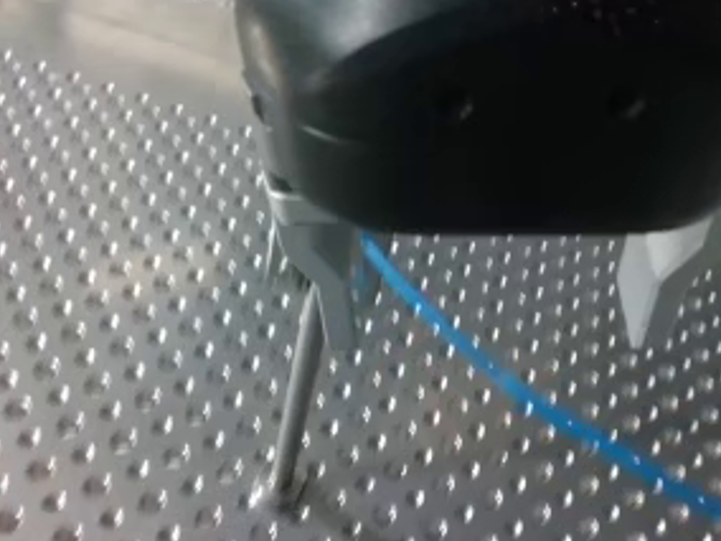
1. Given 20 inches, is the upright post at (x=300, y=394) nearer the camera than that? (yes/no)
yes
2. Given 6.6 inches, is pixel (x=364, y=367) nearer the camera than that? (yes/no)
no
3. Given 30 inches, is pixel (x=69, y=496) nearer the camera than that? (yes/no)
yes
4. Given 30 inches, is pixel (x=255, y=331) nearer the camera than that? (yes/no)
yes
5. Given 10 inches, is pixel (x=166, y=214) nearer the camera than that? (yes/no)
no
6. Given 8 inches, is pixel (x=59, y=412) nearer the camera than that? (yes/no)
no
